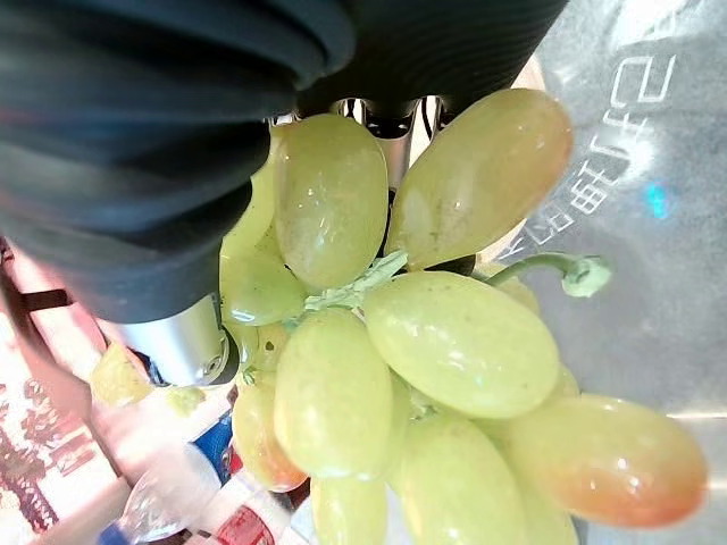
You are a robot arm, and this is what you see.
(1) Report the depth value at point (217, 291). Use inches.
Solution: 2.8 inches
(2) Report the point-to-point distance between point (473, 396) and point (57, 40). Use inches.
Solution: 3.3 inches
(3) Tell me if point (161, 376) is nearer to the camera than 5 inches. (yes/no)
Solution: Yes
(4) depth check: point (636, 44) beyond point (116, 30)? (yes/no)
Solution: Yes
(5) Which of the two, point (498, 325) or point (57, 40), is further from the camera?
Solution: Point (498, 325)
(6) What's the distance between point (636, 44) and point (116, 30)? Use inches.
Solution: 10.2 inches
